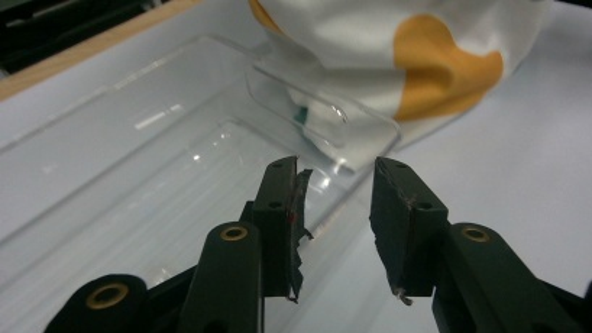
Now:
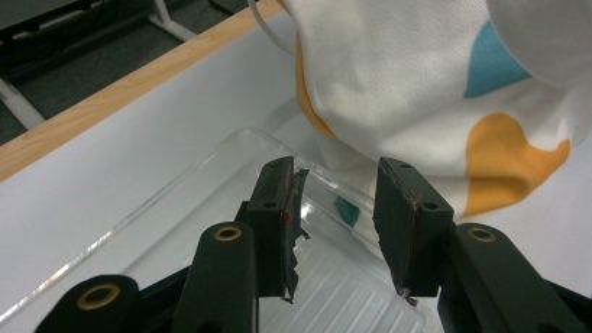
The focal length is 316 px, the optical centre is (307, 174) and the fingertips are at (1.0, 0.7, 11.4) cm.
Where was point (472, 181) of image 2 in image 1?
[407, 79]
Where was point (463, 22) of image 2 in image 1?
out of view
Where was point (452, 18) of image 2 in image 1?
out of view
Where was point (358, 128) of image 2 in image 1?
[293, 9]
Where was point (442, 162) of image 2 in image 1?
[371, 49]
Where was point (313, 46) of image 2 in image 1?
out of view
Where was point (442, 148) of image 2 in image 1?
[371, 37]
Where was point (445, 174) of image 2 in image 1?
[376, 64]
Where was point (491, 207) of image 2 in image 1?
[424, 105]
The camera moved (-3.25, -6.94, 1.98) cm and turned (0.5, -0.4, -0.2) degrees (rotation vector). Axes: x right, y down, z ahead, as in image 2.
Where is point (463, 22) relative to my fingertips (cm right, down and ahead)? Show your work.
In image 1: out of view, so can't triangulate
Depth by eye ≈ 13.4 cm
Right of the camera = (x − centre x) × depth ÷ focal length = (463 − 307) × 13.4 ÷ 316 = 6.6 cm
Down from the camera = (y − centre y) × depth ÷ focal length = (22 − 174) × 13.4 ÷ 316 = -6.4 cm
From the fingertips = (right, down, depth) − fingertips = (6.6, -6.4, 13.4) − (1.0, 0.7, 11.4) = (5.6, -7.1, 2.0) cm
If I closed now, would that point be between the fingertips? no
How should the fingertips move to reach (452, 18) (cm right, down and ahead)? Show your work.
In image 1: out of view, so can't triangulate
Depth by eye ≈ 13.4 cm
Right of the camera = (x − centre x) × depth ÷ focal length = (452 − 307) × 13.4 ÷ 316 = 6.1 cm
Down from the camera = (y − centre y) × depth ÷ focal length = (18 − 174) × 13.4 ÷ 316 = -6.6 cm
From the fingertips = (right, down, depth) − fingertips = (6.1, -6.6, 13.4) − (1.0, 0.7, 11.4) = (5.1, -7.3, 2.0) cm
If I closed now, would that point be between the fingertips? no
